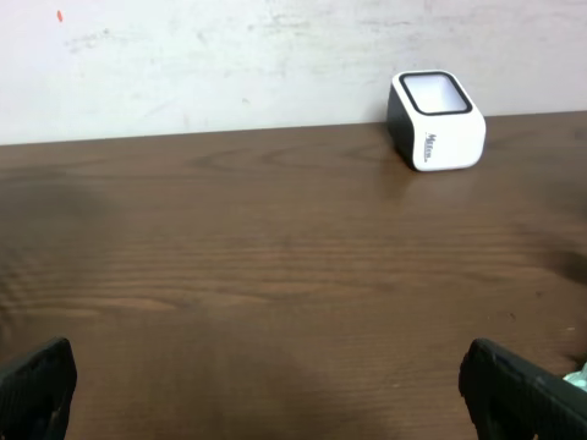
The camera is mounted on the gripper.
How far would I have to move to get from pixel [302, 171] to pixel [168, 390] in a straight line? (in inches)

12 in.

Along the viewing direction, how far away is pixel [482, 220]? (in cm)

41 cm.

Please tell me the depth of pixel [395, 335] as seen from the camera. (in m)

0.29 m.

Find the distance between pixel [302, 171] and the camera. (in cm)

49 cm.

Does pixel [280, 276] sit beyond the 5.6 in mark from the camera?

Yes.

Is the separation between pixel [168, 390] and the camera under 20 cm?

No.

